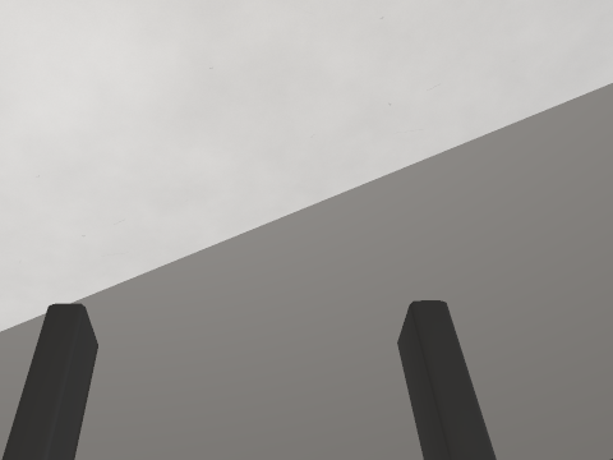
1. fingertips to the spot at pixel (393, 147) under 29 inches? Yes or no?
yes
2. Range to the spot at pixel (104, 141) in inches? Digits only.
14.3
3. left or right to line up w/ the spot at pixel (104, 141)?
left
